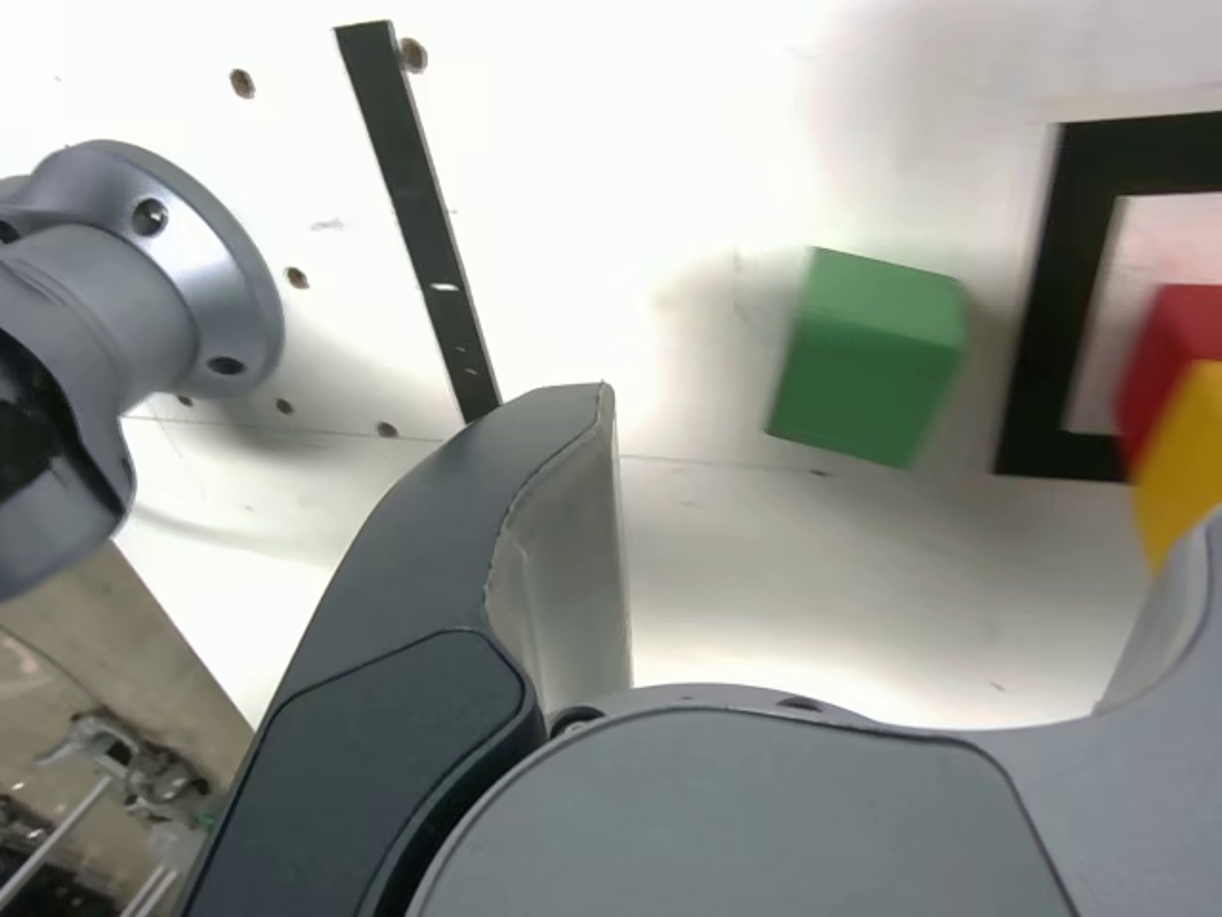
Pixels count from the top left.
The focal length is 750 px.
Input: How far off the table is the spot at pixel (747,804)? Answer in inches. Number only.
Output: 7.2
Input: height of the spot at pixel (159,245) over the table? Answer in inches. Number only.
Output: 0.8
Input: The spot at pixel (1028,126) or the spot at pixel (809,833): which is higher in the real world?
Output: spot at pixel (809,833)
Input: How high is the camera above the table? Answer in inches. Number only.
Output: 8.2
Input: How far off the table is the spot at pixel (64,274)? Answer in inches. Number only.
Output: 2.0
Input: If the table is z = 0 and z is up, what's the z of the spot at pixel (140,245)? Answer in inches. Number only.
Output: 0.9
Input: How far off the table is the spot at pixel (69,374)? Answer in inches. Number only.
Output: 2.9
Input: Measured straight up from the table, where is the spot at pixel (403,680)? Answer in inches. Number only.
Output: 6.9
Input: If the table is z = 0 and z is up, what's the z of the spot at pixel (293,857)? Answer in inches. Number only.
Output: 7.6
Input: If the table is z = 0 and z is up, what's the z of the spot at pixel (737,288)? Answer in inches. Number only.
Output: 0.0
